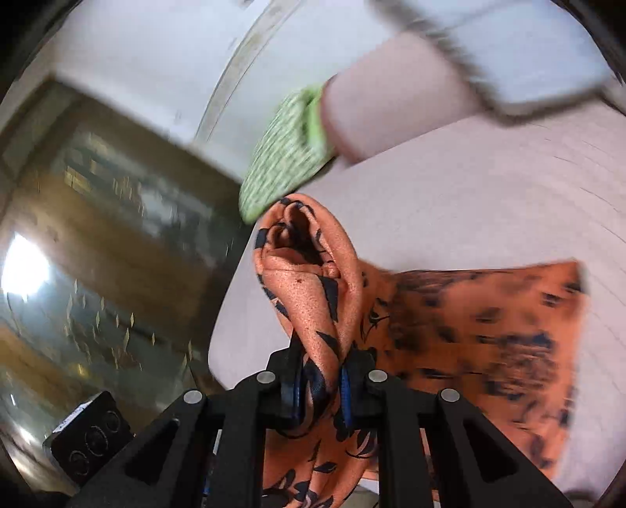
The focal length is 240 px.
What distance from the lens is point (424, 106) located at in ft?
1.396

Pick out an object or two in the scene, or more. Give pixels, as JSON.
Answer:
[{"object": "cloth", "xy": [489, 332]}, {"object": "dark floor", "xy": [98, 254]}]

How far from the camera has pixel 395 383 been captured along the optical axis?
7.6 centimetres

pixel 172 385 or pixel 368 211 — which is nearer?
pixel 368 211

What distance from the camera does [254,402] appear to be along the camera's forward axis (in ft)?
0.221

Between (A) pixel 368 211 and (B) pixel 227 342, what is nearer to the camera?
(A) pixel 368 211

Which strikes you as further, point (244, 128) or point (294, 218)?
point (244, 128)

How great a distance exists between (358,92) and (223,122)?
884 mm

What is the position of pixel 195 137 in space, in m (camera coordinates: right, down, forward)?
(-0.753, -0.807, 1.226)

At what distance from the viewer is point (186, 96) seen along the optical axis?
3.126ft

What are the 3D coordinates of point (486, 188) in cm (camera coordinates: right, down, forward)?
(27.0, -12.2, 29.3)

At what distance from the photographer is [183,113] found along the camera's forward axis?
3.495 ft

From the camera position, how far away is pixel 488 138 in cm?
31.5

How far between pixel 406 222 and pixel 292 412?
400 mm

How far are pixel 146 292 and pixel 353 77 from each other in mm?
1452

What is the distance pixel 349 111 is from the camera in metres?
0.556

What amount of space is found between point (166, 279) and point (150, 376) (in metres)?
0.633

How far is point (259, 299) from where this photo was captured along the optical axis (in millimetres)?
725
